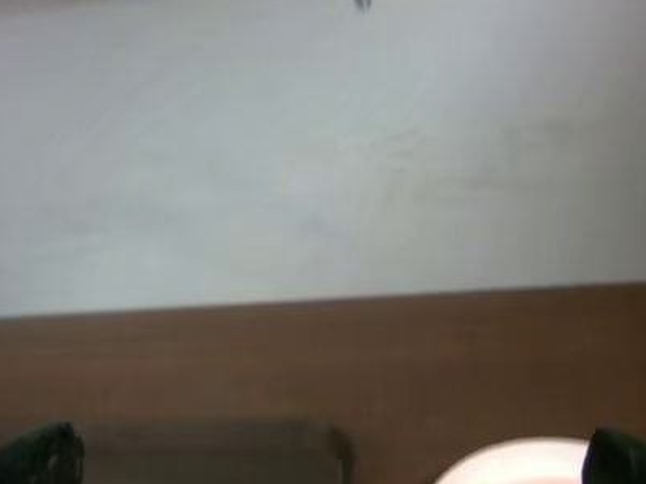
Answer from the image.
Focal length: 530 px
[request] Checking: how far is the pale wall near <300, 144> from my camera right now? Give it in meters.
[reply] 0.602 meters
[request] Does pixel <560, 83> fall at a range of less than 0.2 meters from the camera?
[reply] No
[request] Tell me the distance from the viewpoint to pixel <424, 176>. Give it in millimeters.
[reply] 602 millimeters
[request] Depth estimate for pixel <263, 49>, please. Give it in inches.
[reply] 22.5 inches
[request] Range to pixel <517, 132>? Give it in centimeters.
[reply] 57.7 centimeters
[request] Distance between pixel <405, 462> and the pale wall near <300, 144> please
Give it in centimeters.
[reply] 35.9 centimeters
